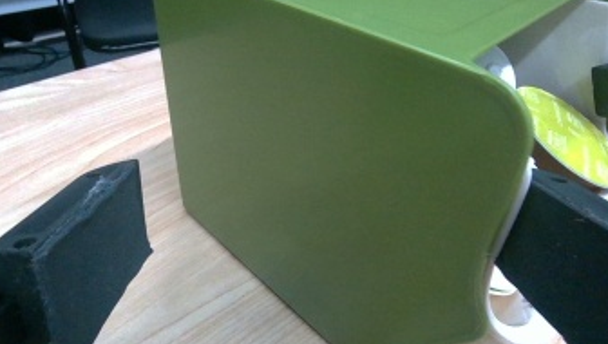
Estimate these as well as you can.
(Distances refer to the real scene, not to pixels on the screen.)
Q: Say how far the point at (66, 281) is from the point at (485, 227).
A: 3.2 in
Q: As seen in the photo, which lies farther from the camera: the point at (440, 167) or the point at (66, 281)?
A: the point at (440, 167)
Q: How far is the point at (176, 191) from where the picture was taken?
A: 8.9 in
Q: How far away does the point at (323, 254) sit from the point where this was shot?
A: 5.5 in
